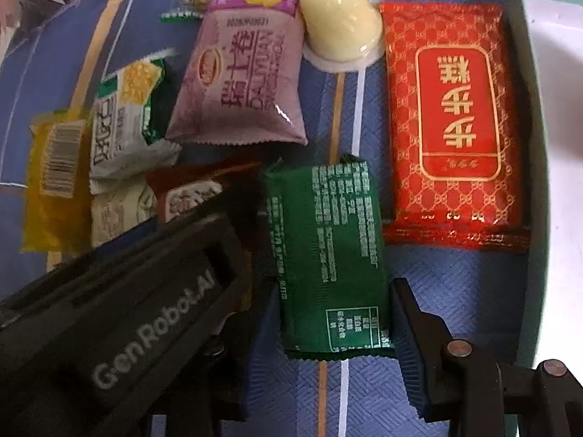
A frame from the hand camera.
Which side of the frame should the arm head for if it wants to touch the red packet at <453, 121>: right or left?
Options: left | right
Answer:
right
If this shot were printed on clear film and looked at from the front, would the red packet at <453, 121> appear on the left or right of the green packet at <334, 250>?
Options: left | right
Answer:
right
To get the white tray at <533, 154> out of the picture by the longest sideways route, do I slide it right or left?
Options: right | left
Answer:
left
